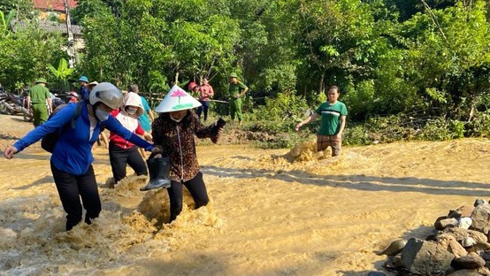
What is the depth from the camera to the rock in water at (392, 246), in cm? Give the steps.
Edges: (380, 253), (407, 240)
Real size across the line of sight ≈ 29.0 cm
Apparent size = sqrt((407 - 380)^2 + (253 - 240)^2) = 30 px
Focal length ≈ 430 px
Distance = focal length * real size / apparent size = 430 * 29.0 / 30 = 415.7 cm
